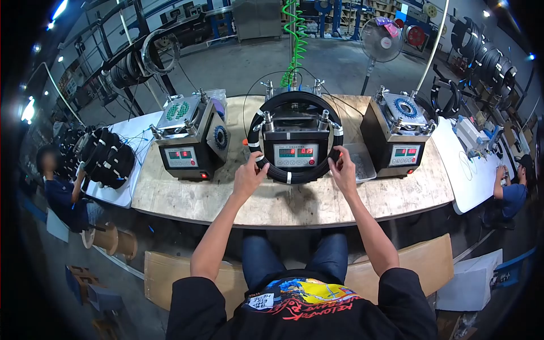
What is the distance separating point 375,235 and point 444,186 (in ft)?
2.167

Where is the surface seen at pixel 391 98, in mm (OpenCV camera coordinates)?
(430, -241, 570)

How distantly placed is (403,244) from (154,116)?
247.4 cm

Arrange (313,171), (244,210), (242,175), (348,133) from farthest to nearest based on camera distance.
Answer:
(348,133) > (244,210) > (313,171) > (242,175)

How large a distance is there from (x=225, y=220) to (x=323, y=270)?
0.399m

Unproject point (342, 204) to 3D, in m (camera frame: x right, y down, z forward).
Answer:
(0.230, 0.182, 0.644)

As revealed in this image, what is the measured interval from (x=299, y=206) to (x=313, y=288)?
34.4 centimetres

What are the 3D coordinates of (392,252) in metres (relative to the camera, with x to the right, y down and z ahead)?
(0.285, 0.246, 0.342)

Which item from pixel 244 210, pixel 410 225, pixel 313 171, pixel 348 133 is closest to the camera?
pixel 313 171

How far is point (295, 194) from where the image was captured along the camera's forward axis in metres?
0.675

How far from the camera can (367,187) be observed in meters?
0.672

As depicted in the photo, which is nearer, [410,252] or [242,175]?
[242,175]

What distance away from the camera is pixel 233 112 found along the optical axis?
935mm

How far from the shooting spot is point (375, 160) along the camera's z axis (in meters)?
0.636

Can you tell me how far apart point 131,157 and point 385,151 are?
4.527ft

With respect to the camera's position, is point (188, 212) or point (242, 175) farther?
point (188, 212)

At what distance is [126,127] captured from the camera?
40.39 inches

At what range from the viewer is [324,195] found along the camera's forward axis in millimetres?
666

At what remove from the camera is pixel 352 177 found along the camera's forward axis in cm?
50.2

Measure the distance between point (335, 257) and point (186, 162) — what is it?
0.704 m

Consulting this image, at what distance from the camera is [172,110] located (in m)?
0.574

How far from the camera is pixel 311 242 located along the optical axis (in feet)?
4.101

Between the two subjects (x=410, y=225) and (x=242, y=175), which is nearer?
(x=242, y=175)
